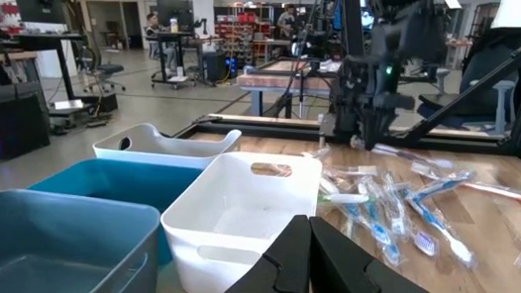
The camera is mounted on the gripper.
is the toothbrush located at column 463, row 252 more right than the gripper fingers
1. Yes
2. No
1.
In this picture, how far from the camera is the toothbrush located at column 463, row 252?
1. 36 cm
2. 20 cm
1.
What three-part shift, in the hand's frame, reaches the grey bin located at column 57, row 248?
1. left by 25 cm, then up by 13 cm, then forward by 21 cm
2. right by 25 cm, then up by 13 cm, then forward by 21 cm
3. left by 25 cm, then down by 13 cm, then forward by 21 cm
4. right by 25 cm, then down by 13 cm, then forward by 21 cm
3.
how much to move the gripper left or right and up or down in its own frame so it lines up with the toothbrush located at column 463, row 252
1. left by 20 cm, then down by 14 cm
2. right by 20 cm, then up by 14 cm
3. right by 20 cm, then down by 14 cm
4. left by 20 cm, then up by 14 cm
3.
